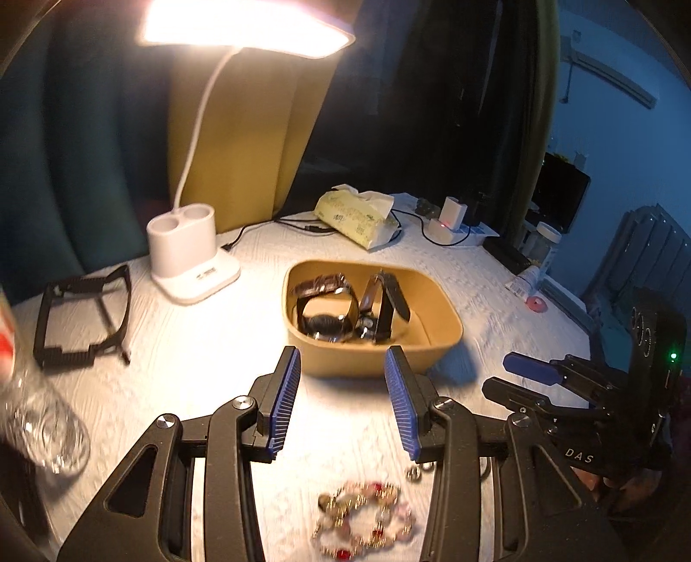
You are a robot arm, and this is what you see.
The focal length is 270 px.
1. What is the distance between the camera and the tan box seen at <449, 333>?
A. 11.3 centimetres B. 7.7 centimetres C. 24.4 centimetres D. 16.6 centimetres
C. 24.4 centimetres
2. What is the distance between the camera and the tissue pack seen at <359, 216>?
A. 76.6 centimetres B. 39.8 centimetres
B. 39.8 centimetres
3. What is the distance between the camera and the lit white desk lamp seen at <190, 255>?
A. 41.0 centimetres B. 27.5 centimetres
B. 27.5 centimetres
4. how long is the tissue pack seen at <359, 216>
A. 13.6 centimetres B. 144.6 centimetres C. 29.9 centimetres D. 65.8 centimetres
A. 13.6 centimetres
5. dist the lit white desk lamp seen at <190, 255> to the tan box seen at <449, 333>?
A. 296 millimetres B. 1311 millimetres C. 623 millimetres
A. 296 millimetres
